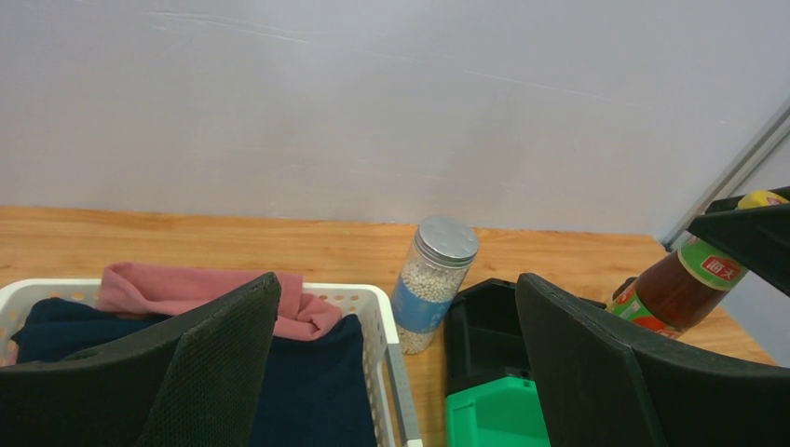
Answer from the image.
[request] Estimate the jar lid's real width, not how big it looks in the image.
1. 5.5 cm
2. 2.6 cm
[reply] 1.
[request] Depth to the sauce bottle, please.
1. 29.4 cm
2. 49.1 cm
[reply] 1.
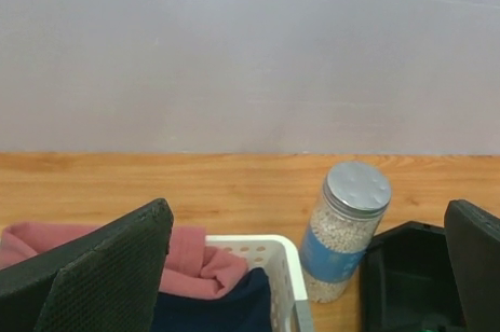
[request] Depth to the jar lid located at [356, 184], please.
1. 39.3 cm
2. 18.0 cm
[reply] 1.
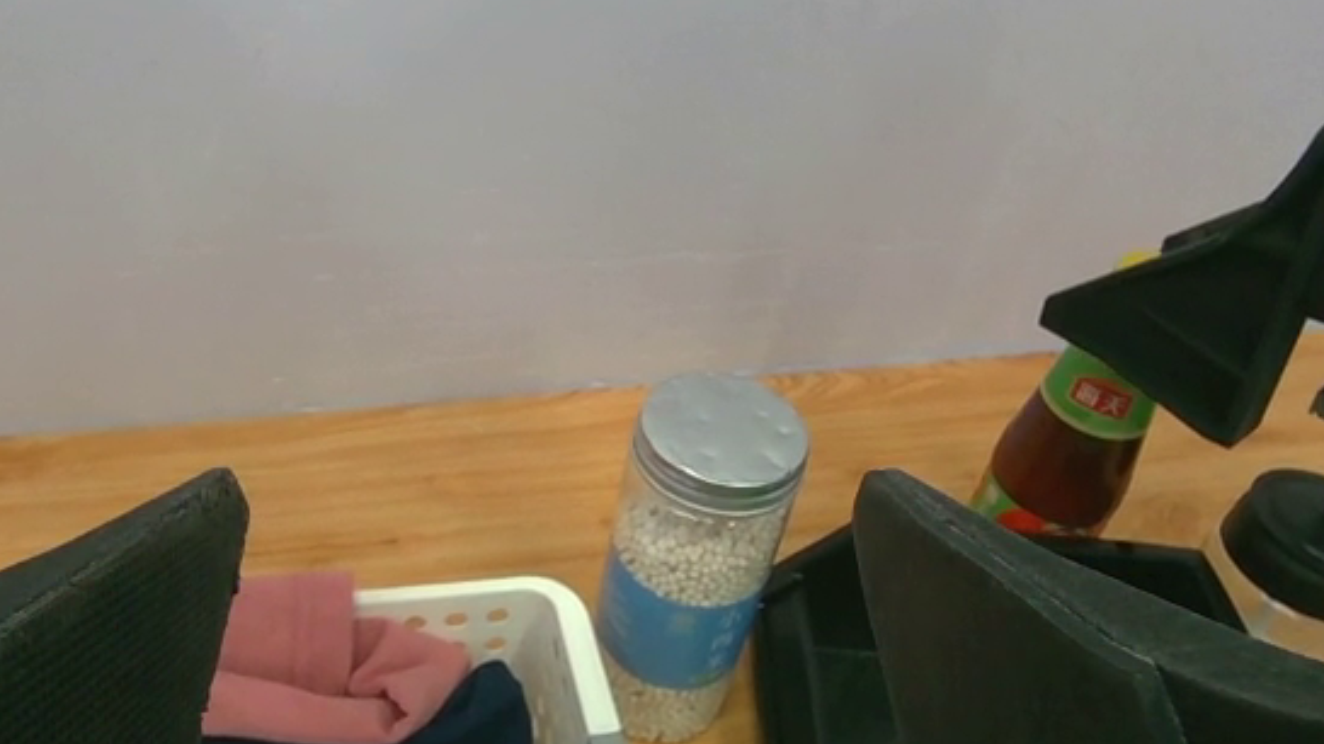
[request] Depth to the jar lid located at [723, 447], please.
1. 17.2 cm
2. 24.3 cm
3. 34.3 cm
4. 48.4 cm
[reply] 3.
